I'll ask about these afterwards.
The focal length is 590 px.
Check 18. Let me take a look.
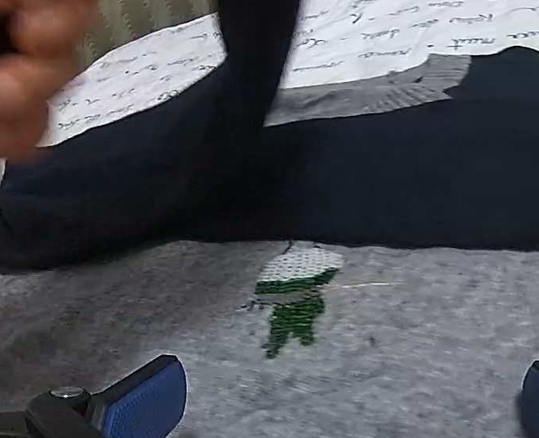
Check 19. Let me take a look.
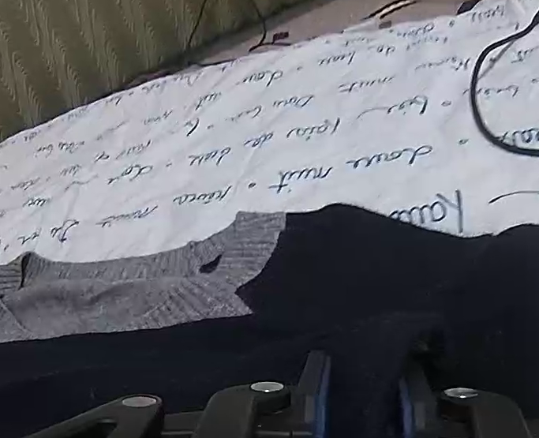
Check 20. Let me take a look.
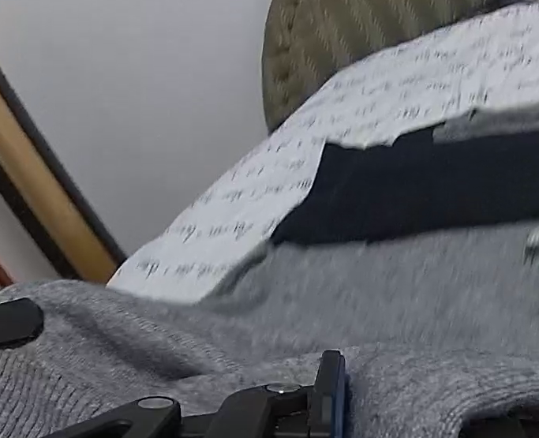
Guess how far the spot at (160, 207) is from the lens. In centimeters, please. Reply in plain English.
Around 130 cm.
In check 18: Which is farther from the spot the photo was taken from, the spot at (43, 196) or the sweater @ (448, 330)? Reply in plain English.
That's the spot at (43, 196).
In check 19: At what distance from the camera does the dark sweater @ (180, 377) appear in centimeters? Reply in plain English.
Estimated at 20 cm.
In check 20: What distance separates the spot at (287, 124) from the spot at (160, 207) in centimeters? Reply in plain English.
That's roughly 49 cm.
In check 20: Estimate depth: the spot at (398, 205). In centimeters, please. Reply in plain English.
Roughly 44 cm from the viewpoint.
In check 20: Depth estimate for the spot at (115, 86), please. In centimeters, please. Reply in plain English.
About 121 cm.
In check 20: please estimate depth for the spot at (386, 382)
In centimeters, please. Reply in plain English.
The depth is 10 cm.
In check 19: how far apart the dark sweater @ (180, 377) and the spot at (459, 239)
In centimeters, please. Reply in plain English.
Approximately 12 cm.
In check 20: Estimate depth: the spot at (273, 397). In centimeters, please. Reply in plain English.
Depth: 10 cm.
